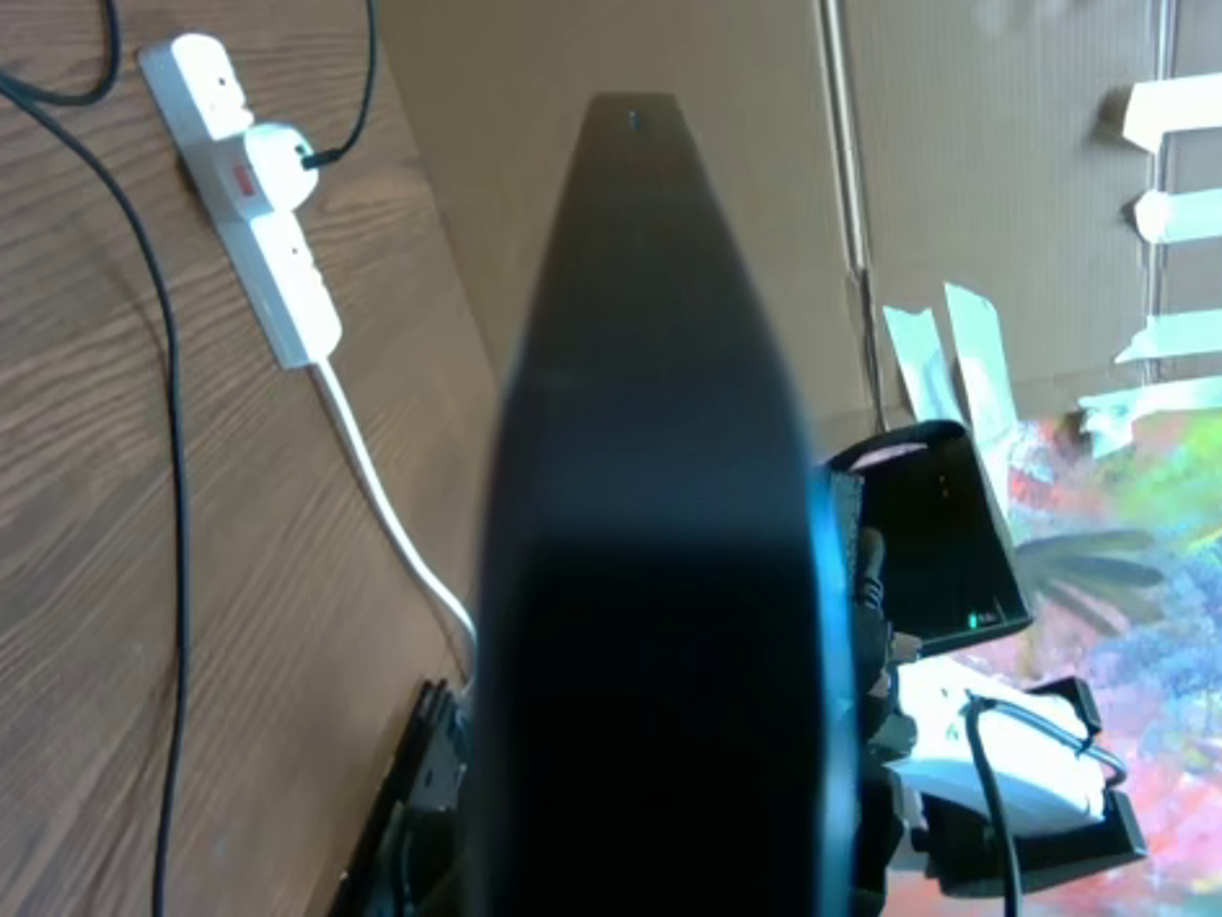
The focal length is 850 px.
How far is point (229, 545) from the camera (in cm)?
48.7
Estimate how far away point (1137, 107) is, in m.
0.849
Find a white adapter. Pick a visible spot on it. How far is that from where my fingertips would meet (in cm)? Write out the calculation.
Where the fingertips would meet: at (633, 751), depth ≈ 9.5 cm
White adapter: at (252, 177), depth ≈ 49.3 cm
Forward = object depth − fingertip depth = 49.3 − 9.5 = 39.8 cm
Right of the fingertips ≈ -22.8 cm
Down from the fingertips ≈ -19.6 cm
Total distance = √(forward² + right² + down²) = √(39.8² + (-22.8)² + (-19.6)²) = 49.9 cm
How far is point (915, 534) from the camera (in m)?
0.238
